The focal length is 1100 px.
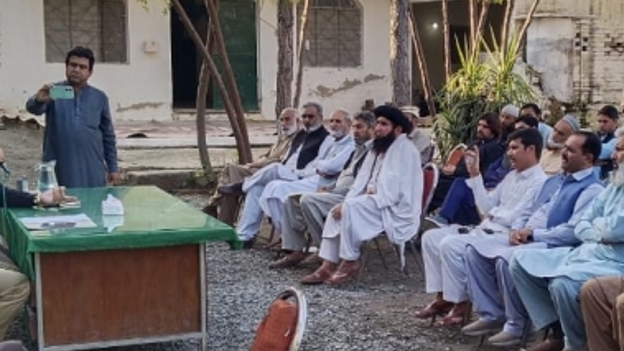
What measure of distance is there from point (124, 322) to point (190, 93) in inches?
651

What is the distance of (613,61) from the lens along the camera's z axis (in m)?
18.8

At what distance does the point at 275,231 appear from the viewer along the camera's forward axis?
9869 mm

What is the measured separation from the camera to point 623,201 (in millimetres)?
6133

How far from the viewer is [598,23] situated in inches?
733

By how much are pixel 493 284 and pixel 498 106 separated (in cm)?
547

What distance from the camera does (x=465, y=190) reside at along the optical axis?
337 inches

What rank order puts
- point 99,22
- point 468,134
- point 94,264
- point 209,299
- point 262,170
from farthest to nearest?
point 99,22
point 468,134
point 262,170
point 209,299
point 94,264

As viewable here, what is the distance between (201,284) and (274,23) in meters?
15.3

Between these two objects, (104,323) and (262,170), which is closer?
(104,323)

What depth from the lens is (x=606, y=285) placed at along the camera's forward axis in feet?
18.4

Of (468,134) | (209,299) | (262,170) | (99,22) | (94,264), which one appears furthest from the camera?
(99,22)

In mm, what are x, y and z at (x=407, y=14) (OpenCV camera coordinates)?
(1146, -1917, 13248)

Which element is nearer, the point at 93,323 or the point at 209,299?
the point at 93,323

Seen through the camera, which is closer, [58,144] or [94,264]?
[94,264]

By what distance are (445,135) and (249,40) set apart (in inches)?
371

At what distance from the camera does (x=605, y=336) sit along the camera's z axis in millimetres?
5605

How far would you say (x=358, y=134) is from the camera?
363 inches

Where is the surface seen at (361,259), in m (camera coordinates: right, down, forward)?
(0.42, 0.70, 9.22)

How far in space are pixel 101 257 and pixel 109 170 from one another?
8.10ft

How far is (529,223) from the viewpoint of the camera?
7091 mm

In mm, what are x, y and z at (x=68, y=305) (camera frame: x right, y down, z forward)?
(-1323, 716, 6170)

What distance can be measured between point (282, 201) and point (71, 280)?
11.1 ft
